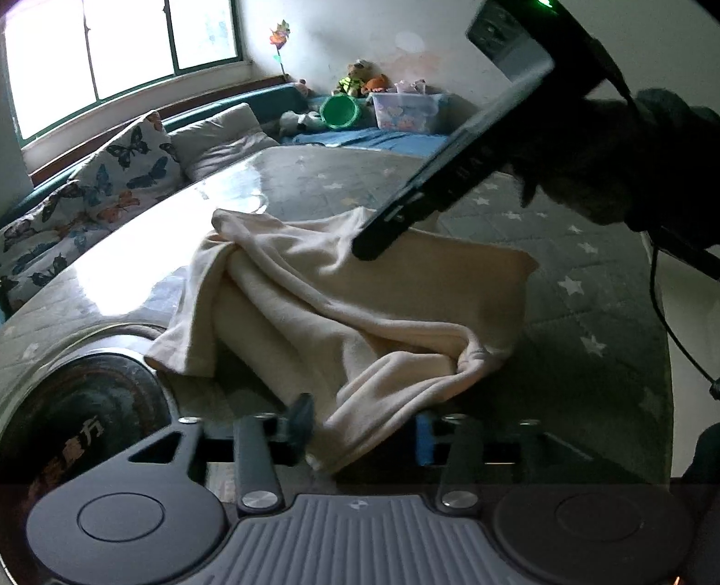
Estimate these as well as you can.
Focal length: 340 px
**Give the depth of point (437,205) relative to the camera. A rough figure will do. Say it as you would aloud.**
six inches

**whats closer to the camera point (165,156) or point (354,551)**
point (354,551)

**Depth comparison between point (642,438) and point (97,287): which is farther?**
point (97,287)

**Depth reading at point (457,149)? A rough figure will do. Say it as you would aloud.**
six inches

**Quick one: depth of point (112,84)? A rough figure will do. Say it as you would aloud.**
sixty-five inches

